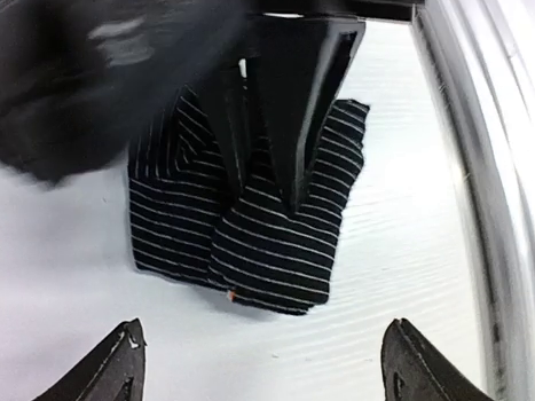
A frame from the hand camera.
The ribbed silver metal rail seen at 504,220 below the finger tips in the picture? No.
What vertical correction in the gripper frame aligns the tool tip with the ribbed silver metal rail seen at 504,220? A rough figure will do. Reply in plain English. The gripper should go 4 cm down.
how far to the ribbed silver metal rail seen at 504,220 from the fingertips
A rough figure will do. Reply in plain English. 18 cm away.
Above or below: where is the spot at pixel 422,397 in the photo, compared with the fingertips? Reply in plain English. The spot at pixel 422,397 appears below the fingertips in the photo.
